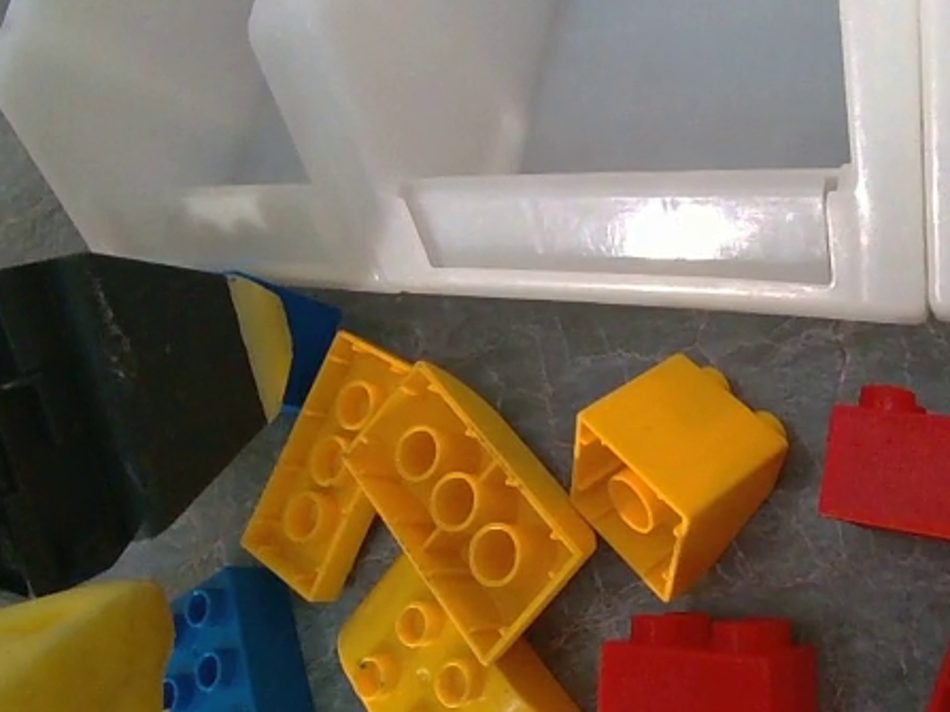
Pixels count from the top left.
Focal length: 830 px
Gust hitting the blue brick at pixel <236, 689> on its outward-facing side: would it move right or left in the photo?
Answer: right
If the yellow cube at pixel <676, 464> and the blue brick at pixel <236, 689> exchange spots in this image, where does the blue brick at pixel <236, 689> sit relative to the yellow cube at pixel <676, 464>, left or right?
Answer: right
If you covered the half of the photo that does show the red lego at pixel <704, 700>, which half would stay visible, right or left?
Answer: left
If the picture stays fixed, which way must the frame move to put the red lego at pixel <704, 700> in the centre, left or right?
Answer: right
